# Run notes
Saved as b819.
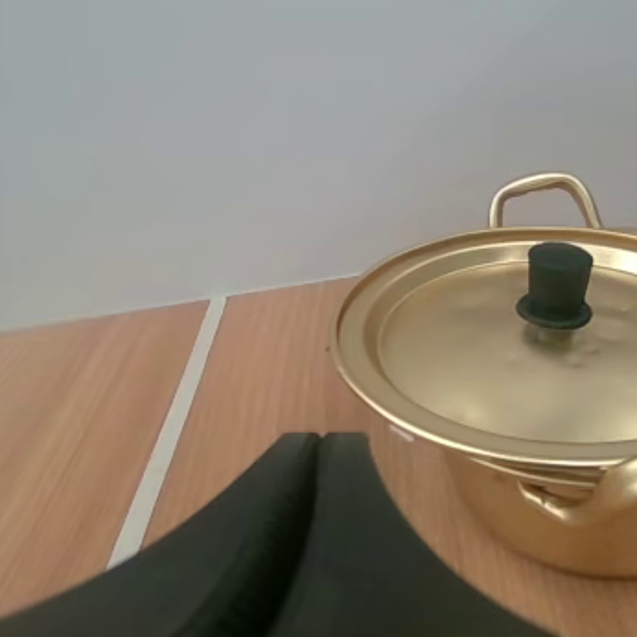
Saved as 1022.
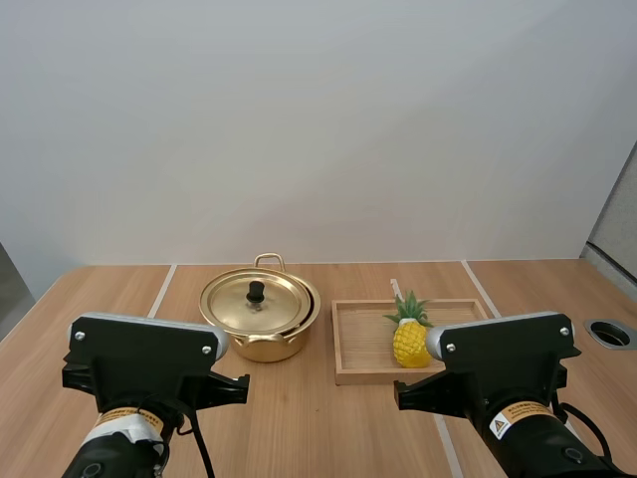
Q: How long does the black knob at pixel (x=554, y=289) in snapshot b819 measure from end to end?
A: 0.034 metres
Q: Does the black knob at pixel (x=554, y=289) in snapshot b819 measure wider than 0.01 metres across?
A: yes
